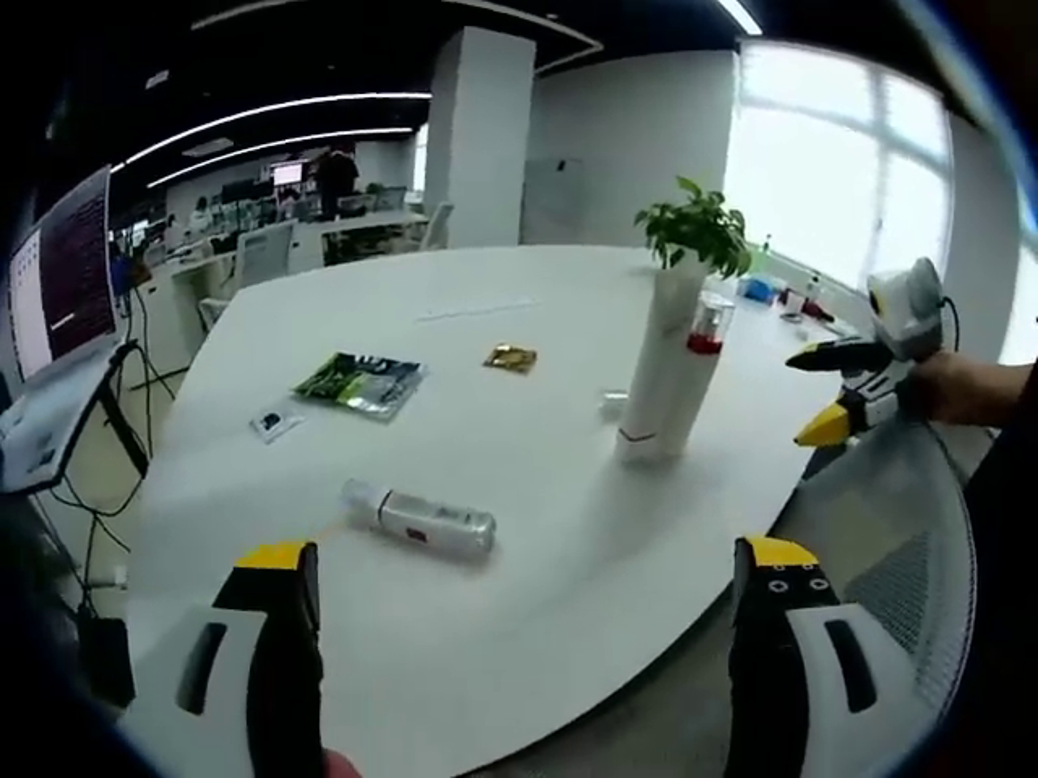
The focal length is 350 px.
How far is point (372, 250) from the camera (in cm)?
319.9
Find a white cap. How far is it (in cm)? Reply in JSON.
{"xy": [359, 495], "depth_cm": 23.7}
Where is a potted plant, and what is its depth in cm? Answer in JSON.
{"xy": [701, 240], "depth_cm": 87.3}
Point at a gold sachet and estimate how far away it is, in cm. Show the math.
Location: (511, 357)
Opposite edges: (490, 354), (533, 362)
Apparent size = √((533 − 490)² + (362 − 354)²) = 44 px
Actual size ≈ 6.3 cm
Distance = focal length × actual size / apparent size = 350 × 6.3 / 44 = 50.1 cm
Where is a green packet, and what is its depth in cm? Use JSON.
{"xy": [357, 383], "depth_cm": 39.5}
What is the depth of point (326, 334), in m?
0.520
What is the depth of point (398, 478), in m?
0.288
